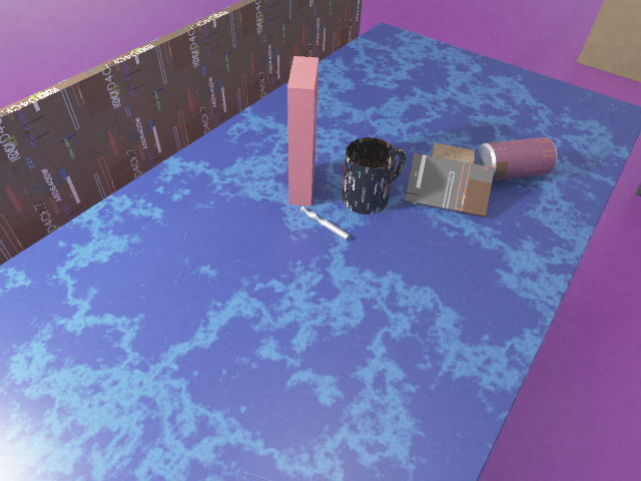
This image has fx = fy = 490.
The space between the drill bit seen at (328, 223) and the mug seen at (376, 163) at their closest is 5.1cm.
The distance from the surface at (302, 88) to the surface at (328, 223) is 21.4cm.
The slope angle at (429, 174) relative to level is 36 deg.
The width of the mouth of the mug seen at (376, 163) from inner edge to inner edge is 7.7cm.
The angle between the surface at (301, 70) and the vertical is 90 deg.
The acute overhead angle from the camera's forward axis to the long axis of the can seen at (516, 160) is 76 deg.
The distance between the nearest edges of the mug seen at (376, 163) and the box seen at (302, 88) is 5.0cm.
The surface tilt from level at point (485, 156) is 90 deg.
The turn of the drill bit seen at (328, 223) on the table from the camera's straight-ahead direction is 52 deg.
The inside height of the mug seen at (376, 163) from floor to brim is 9.2cm.
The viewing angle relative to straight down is 43 deg.
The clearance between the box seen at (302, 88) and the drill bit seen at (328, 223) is 0.9cm.
